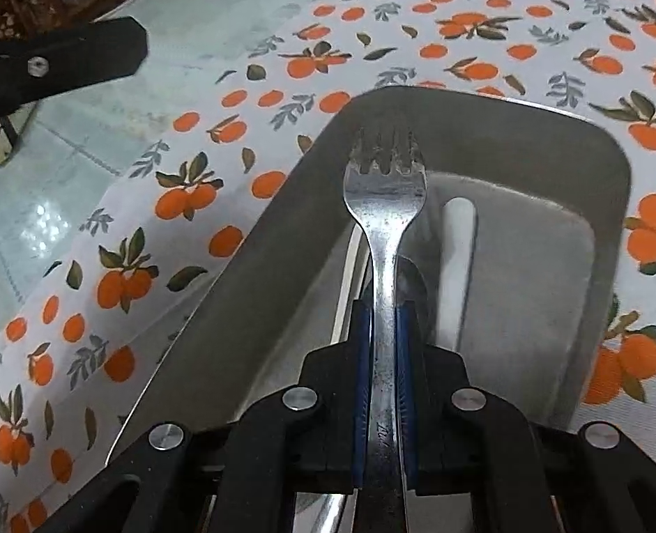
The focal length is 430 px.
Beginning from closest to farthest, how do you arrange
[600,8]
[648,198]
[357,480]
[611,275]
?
[357,480] < [611,275] < [648,198] < [600,8]

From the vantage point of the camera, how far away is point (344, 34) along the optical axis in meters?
0.313

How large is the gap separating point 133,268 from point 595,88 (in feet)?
1.004

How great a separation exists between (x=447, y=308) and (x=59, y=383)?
22.3 cm

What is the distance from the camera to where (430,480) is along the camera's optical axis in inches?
2.82

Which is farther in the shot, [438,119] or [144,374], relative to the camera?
[144,374]

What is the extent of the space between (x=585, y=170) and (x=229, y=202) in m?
0.191

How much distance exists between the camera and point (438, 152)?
19.7cm

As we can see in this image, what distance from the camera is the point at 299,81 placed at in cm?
29.2

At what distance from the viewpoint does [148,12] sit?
1.784 ft

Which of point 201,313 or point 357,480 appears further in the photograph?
point 201,313

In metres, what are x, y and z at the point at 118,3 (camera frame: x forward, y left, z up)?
(1.380, 0.912, 1.032)

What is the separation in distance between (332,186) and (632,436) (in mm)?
165

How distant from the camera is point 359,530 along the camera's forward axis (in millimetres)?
75

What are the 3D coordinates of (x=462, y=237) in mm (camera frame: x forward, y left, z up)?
(176, -57, 12)

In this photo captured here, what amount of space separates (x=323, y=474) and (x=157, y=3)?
716 millimetres

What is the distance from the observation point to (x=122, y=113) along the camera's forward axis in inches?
14.50

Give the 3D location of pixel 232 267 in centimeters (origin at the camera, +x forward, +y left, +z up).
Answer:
(15.2, 3.4, -0.1)

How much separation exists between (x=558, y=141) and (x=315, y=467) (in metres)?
0.151

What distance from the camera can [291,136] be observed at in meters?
0.262

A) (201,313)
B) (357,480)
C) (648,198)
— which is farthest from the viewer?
(648,198)

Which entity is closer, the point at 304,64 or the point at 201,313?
the point at 201,313

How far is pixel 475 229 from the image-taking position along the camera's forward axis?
0.598ft
